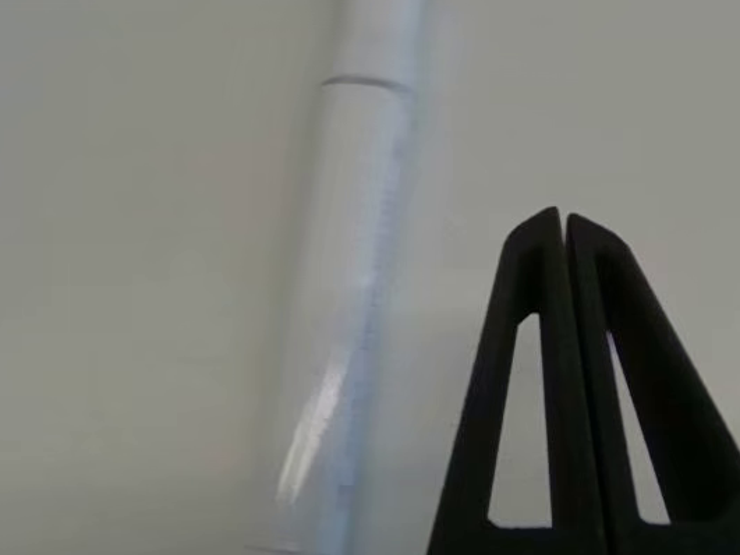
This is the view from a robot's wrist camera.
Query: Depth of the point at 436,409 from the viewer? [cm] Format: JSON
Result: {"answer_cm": 16.9}
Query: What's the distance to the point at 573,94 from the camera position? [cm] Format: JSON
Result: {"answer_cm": 18.6}
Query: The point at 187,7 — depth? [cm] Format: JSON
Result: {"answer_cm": 20.2}
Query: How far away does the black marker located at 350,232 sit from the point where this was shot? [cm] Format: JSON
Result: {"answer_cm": 17.8}
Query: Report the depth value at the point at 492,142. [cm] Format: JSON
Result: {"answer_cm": 18.4}
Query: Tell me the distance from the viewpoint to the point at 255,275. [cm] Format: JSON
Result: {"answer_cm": 18.2}
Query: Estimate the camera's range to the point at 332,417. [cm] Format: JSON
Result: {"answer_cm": 16.5}
